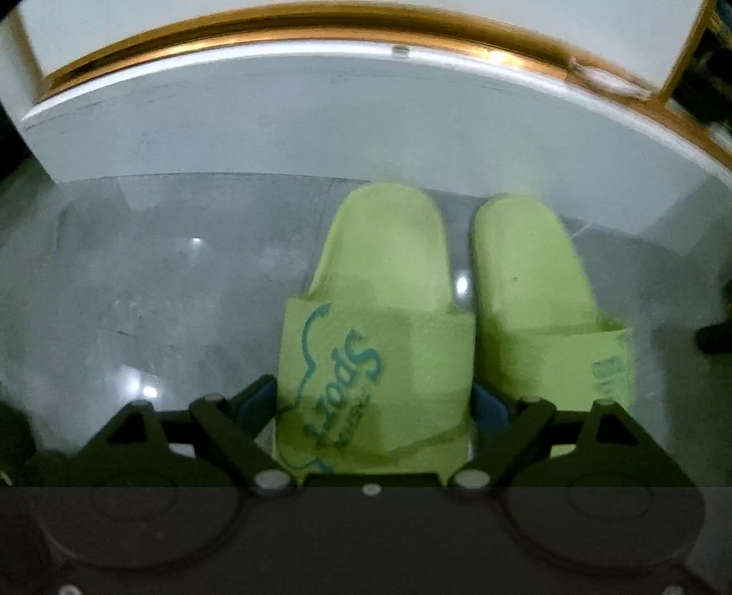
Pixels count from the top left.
Q1. Find the distance between the spot at pixel (294, 450) and the camera. [inches]
A1. Seen from the camera, the spot at pixel (294, 450) lies at a depth of 4.7 in.

Q2. How far does the spot at pixel (161, 286) lie from the point of view of this shot, in inches?
A2. The image puts the spot at pixel (161, 286) at a depth of 9.9 in.

Q3. For this image, determine the depth of the spot at pixel (398, 143). [inches]
A3. From where the picture was taken, the spot at pixel (398, 143) is about 8.2 in away.

Q4. Depth of the spot at pixel (351, 579) from the viewer, in inches?
A4. From the viewpoint of this photo, the spot at pixel (351, 579) is 1.5 in away.

Q5. How far away does the spot at pixel (329, 190) sit from the point where this was shot, in inches?
A5. The camera is separated from the spot at pixel (329, 190) by 10.4 in.

